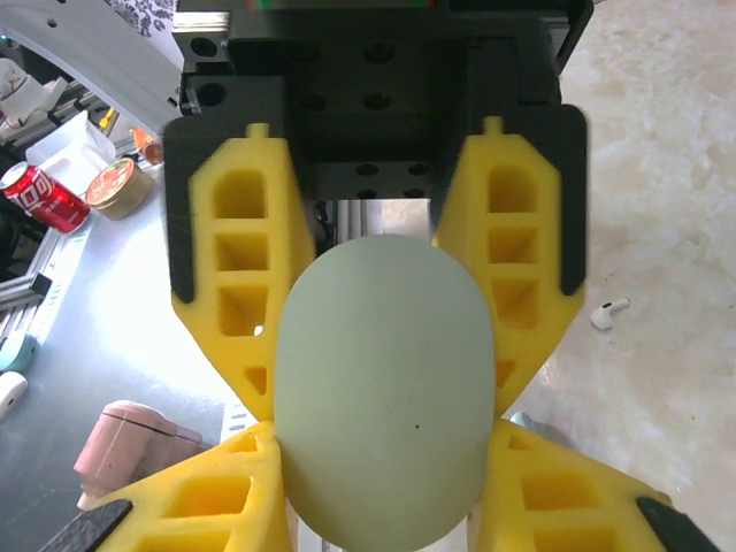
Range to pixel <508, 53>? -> 9.8 centimetres
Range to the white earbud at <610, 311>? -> 34.4 centimetres
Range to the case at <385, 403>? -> 7.9 centimetres
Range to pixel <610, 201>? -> 40.1 centimetres
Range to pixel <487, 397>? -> 8.1 centimetres
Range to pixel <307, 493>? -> 6.9 centimetres
